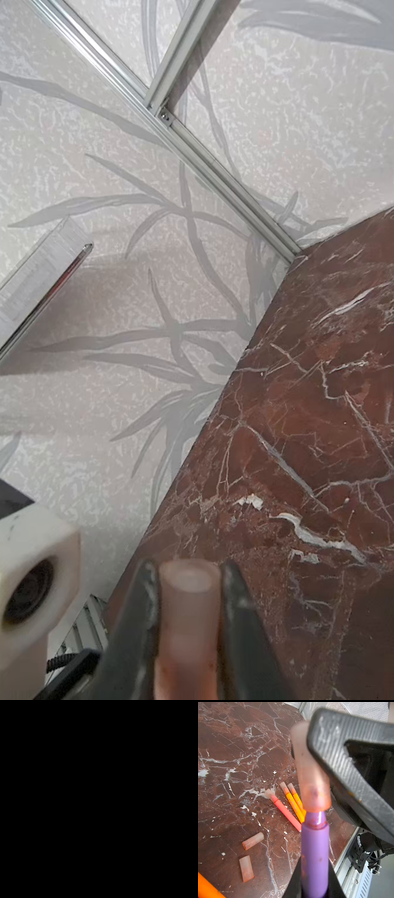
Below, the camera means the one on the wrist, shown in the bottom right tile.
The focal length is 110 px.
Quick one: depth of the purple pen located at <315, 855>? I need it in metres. 0.052 m
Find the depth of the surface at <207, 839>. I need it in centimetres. 21.2 cm
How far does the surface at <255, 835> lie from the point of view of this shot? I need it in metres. 0.237 m
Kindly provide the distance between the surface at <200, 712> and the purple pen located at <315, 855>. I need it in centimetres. 43.8 cm
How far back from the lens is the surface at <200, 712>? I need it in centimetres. 32.7 cm
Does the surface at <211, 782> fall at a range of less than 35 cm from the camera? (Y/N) Y
